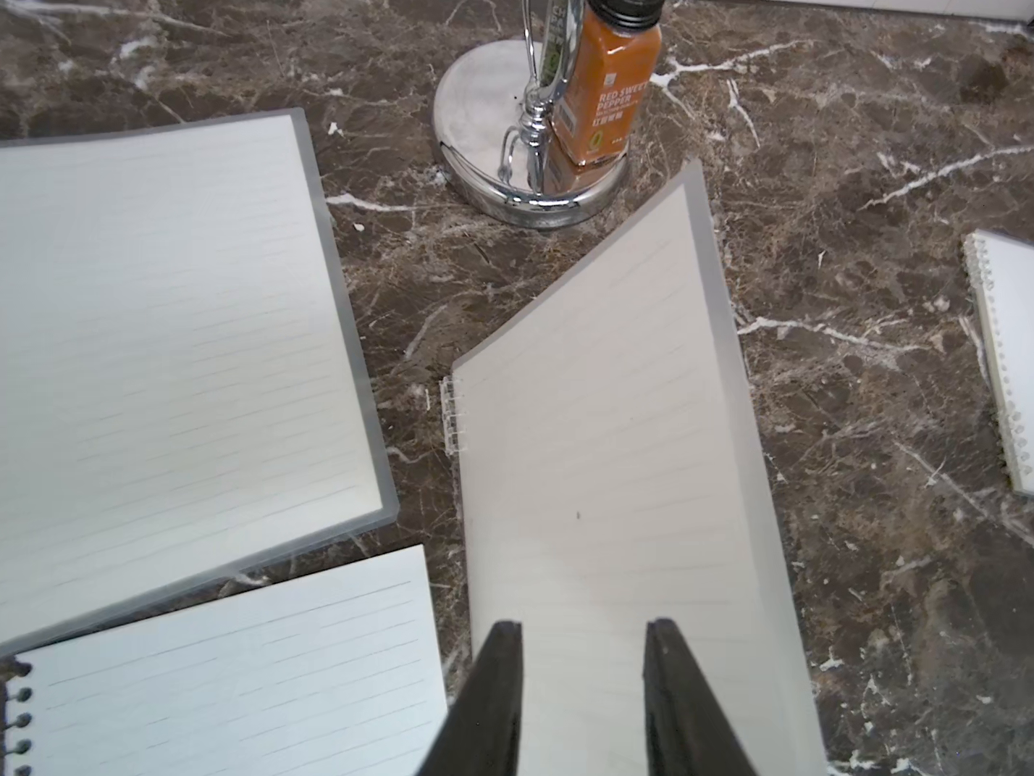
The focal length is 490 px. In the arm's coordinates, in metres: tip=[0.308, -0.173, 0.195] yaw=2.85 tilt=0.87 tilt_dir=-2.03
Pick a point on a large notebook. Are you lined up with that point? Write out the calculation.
Large notebook: pixel (169, 443)
Going straight down, the gripper lands at: (514, 607)
Error right in the image: about -0.182 m
Error up in the image: about 0.074 m
Image right, in the arm's axes = (cos(yaw), sin(yaw)) = (cos(2.85), sin(2.85)) = (-0.958, 0.287)
Image up, in the arm's axes = (-sin(yaw), cos(yaw)) = (-0.287, -0.958)
Move = error right * image right + error up * image up = -0.182 * (-0.958, 0.287) + 0.074 * (-0.287, -0.958) = (0.153, -0.123) m
New position = tip + move = (0.308, -0.173) + (0.153, -0.123) = (0.461, -0.296) m
Length of the move = sqrt(0.153^2 + (-0.123)^2) = 0.196 m
Lined up (within 0.02 m)? 0.196 >= 0.02, so no
